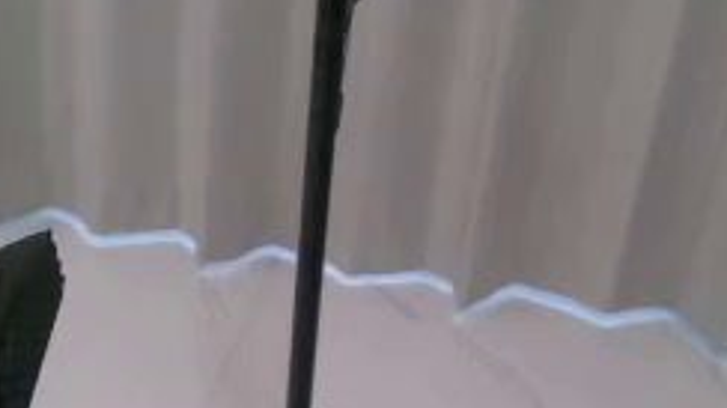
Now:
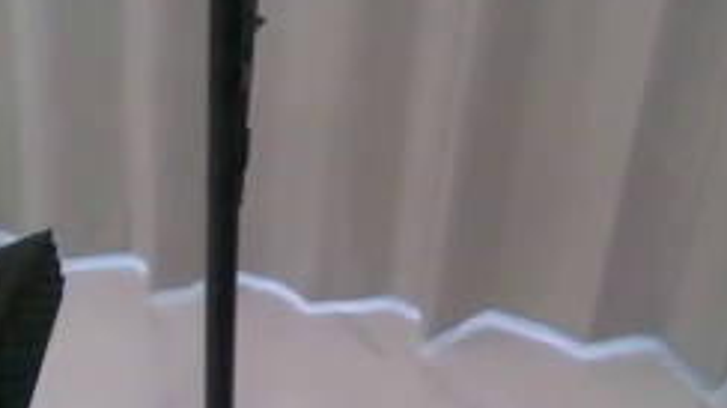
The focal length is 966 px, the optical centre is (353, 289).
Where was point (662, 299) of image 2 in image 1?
[676, 274]
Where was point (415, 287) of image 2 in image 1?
[448, 262]
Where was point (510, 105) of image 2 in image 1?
[540, 90]
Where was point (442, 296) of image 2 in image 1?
[475, 270]
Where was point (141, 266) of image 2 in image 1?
[189, 241]
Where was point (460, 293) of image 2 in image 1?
[490, 268]
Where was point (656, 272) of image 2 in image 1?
[671, 246]
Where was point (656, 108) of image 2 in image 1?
[674, 93]
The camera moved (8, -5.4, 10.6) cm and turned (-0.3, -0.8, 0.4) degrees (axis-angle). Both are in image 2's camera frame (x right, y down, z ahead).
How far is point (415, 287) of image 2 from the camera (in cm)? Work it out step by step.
Same point in image 1: (448, 262)
Lens distortion: small
With the camera's turn undone = (448, 262) rotated by (0.3, 0.8, -0.4) degrees = (461, 256)
Parallax in x = 461 − 415 = 46 px
Pixels from centre = 461 − 353 = 108 px
Depth = (focal length × move right − pixels from centre × move ahead) / parallax = (966 × 8 − 108 × 10.6) / 46 = (7728 − 1144.8) / 46 = 6583.2 / 46 = 143.1 cm
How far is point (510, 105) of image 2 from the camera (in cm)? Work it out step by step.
Same point in image 1: (540, 90)
Lens distortion: small
With the camera's turn undone = (540, 90) rotated by (0.3, 0.8, -0.4) degrees = (553, 83)
Parallax in x = 553 − 510 = 43 px
Pixels from centre = 553 − 353 = 200 px
Depth = (focal length × move right − pixels from centre × move ahead) / parallax = (966 × 8 − 200 × 10.6) / 43 = (7728 − 2120) / 43 = 5608 / 43 = 130.4 cm
